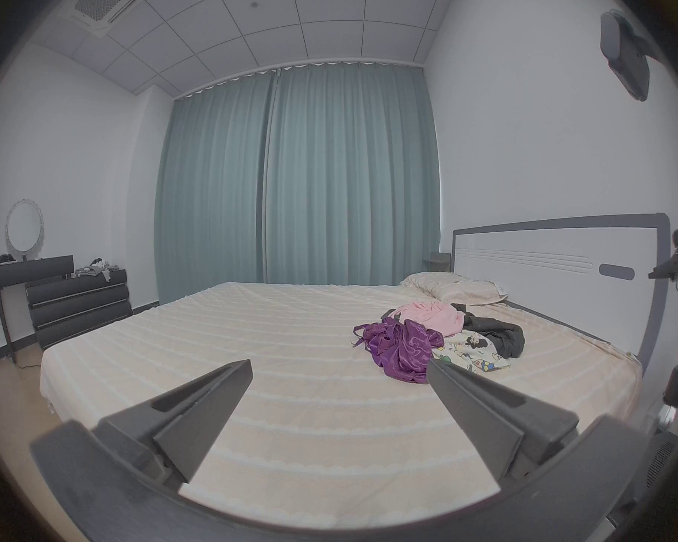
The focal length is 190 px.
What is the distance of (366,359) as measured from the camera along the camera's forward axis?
503 mm

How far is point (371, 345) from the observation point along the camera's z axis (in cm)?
54.3

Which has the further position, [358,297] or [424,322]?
[358,297]

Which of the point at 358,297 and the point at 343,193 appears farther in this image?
the point at 343,193

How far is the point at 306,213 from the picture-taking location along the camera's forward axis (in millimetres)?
1741

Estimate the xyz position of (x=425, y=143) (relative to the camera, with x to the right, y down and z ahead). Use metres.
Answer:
(0.889, -1.300, 1.636)

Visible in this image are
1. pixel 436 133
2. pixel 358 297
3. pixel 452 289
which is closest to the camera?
pixel 452 289

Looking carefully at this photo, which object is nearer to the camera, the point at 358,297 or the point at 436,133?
the point at 358,297

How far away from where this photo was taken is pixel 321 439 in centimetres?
25.3

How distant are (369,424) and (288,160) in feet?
6.625

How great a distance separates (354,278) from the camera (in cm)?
179.7

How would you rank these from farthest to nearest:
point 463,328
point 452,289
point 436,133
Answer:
point 436,133 → point 452,289 → point 463,328

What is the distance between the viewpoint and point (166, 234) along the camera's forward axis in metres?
1.802

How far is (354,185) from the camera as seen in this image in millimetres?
1699

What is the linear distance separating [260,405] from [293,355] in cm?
20.5

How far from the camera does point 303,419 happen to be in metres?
0.294

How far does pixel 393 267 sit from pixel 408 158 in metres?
1.101

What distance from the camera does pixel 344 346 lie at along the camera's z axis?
0.584 metres

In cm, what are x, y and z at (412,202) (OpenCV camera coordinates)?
(71.4, -67.2, 174.7)

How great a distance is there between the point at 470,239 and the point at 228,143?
2491 millimetres

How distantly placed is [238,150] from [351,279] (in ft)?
5.890

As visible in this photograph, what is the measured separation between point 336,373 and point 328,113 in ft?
7.251

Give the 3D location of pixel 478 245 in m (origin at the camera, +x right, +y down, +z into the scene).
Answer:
(0.953, -0.173, 1.133)
